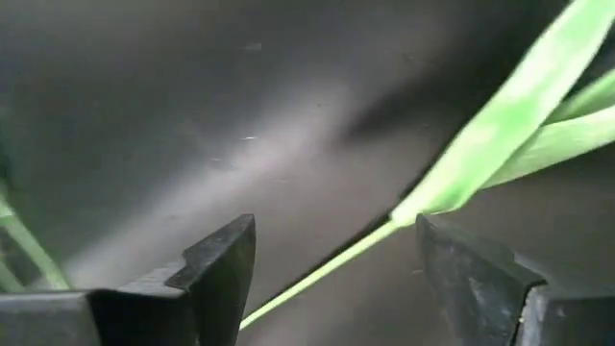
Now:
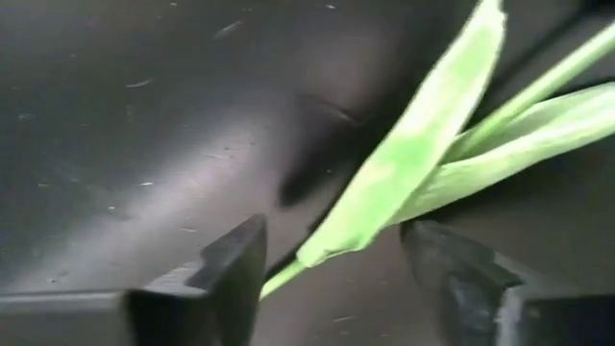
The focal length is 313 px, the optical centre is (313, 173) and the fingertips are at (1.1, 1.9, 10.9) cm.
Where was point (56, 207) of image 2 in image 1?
[170, 159]
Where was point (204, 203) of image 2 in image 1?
[297, 154]
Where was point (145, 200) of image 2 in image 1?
[245, 152]
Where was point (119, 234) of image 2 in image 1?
[219, 184]
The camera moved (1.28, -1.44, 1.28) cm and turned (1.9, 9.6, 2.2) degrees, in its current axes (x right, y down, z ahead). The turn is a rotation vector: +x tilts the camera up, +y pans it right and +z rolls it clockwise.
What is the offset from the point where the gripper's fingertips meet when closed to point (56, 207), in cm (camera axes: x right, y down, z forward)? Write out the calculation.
Same point in image 1: (170, 159)
Lens distortion: small
With the camera's turn undone = (170, 159) rotated by (-1.9, -9.6, -2.2) degrees = (101, 176)
Shift in x = 101 - 56 = 45 px
Pixels from centre = 101 - 313 = -212 px
Depth = (focal length · move right - pixels from centre · move ahead) / shift = (313 · 1.28 - (-212) · 1.28) / 45 = (400.64 - (-271.36)) / 45 = 672 / 45 = 14.9 cm
Right of the camera ≈ -12.4 cm
Down from the camera ≈ 1.6 cm
Offset = (right, down, depth) - fingertips = (-12.4, 1.6, 14.9) - (1.1, 1.9, 10.9) = (-13.5, -0.3, 4.0) cm
Between the fingers? no
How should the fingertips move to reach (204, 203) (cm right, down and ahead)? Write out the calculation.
Same point in image 1: (297, 154)
Lens distortion: small
With the camera's turn undone = (297, 154) rotated by (-1.9, -9.6, -2.2) degrees = (243, 166)
Shift in x = 243 - 204 = 39 px
Pixels from centre = 243 - 313 = -70 px
Depth = (focal length · move right - pixels from centre · move ahead) / shift = (313 · 1.28 - (-70) · 1.28) / 39 = (400.64 - (-89.6)) / 39 = 490.24 / 39 = 12.6 cm
Right of the camera = (x - centre x) · depth / focal length = (204 - 313) · 12.6 / 313 = -4.4 cm
Down from the camera = (y - centre y) · depth / focal length = (203 - 173) · 12.6 / 313 = 1.2 cm
Offset = (right, down, depth) - fingertips = (-4.4, 1.2, 12.6) - (1.1, 1.9, 10.9) = (-5.5, -0.7, 1.7) cm
Between the fingers? no
